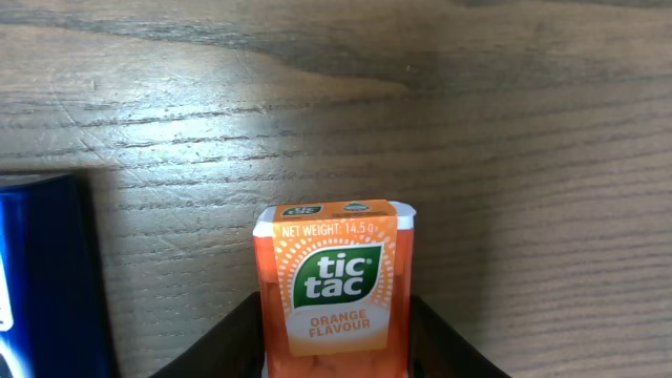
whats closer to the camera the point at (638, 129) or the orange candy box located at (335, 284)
orange candy box located at (335, 284)

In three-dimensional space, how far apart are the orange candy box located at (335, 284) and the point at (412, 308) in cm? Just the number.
2.2

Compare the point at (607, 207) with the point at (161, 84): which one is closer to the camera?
point at (161, 84)

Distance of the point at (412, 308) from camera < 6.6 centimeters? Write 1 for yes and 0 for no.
0

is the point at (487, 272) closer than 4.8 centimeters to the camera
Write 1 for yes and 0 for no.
0

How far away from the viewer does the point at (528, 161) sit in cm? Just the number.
9.8

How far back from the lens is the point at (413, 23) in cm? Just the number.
8.7

